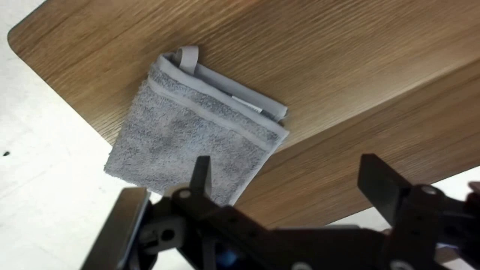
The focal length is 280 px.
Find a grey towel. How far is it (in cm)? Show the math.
Position in the image: (199, 115)
Opposite edges: (133, 100), (259, 168)
Apparent span = √((259 - 133)² + (168 - 100)²) = 143 px
True span ≈ 16.1 cm
Depth = focal length × true span / apparent span = 280 × 16.1 / 143 = 31.5 cm
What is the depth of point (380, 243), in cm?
8.8
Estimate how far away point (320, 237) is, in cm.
9.1
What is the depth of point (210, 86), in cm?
27.7
